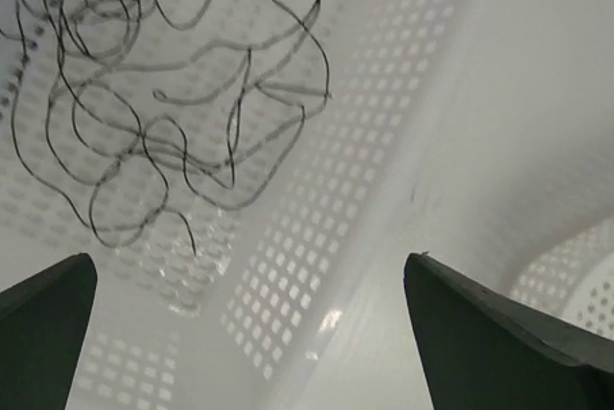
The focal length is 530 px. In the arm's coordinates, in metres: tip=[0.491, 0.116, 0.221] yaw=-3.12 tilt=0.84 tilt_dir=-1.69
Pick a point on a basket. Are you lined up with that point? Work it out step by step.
Basket: pixel (210, 337)
Spot straight below the gripper: (187, 222)
Error right in the image ≈ 0.013 m
Error up in the image ≈ -0.070 m
Image right, in the arm's axes = (cos(yaw), sin(yaw)) = (cos(-3.12), sin(-3.12)) = (-1.000, -0.022)
Image up, in the arm's axes = (-sin(yaw), cos(yaw)) = (0.022, -1.000)
Move = error right * image right + error up * image up = 0.013 * (-1.000, -0.022) + (-0.070) * (0.022, -1.000) = (-0.015, 0.070) m
Target = tip + move = (0.491, 0.116) + (-0.015, 0.070) = (0.476, 0.186) m
Distance to move = sqrt((-0.015)^2 + 0.070^2) = 0.072 m
Lined up (within 0.02 m)? 0.072 >= 0.02, so no
